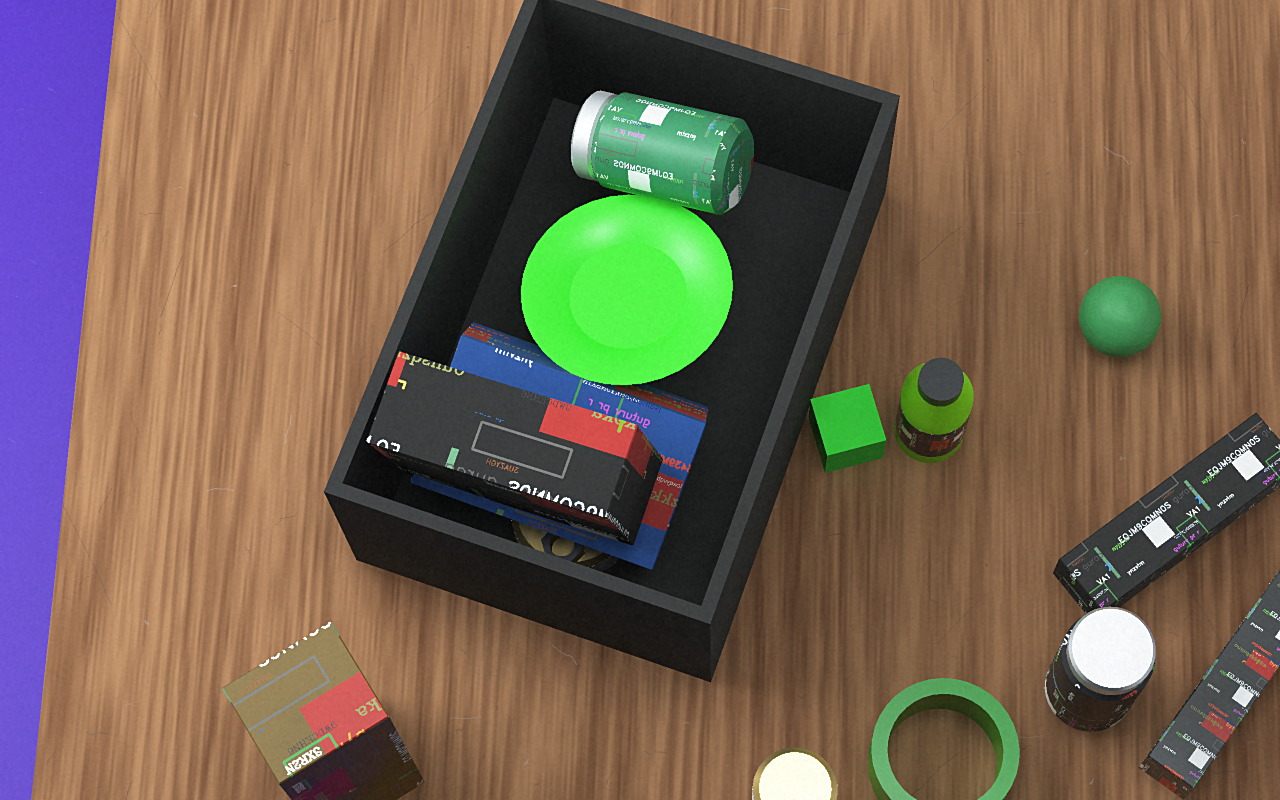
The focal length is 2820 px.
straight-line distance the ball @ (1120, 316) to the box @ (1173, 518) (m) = 0.14
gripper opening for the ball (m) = 0.06
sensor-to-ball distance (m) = 1.93
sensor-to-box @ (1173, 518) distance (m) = 1.90
